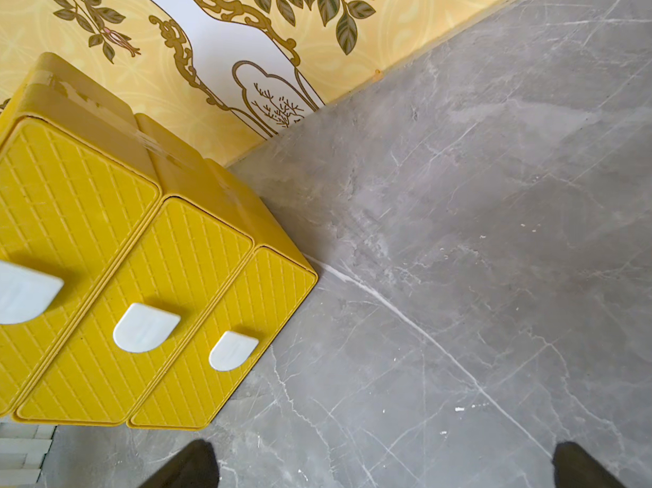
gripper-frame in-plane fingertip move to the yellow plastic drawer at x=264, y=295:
left: 99 mm, then down: 80 mm
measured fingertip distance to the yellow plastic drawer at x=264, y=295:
239 mm
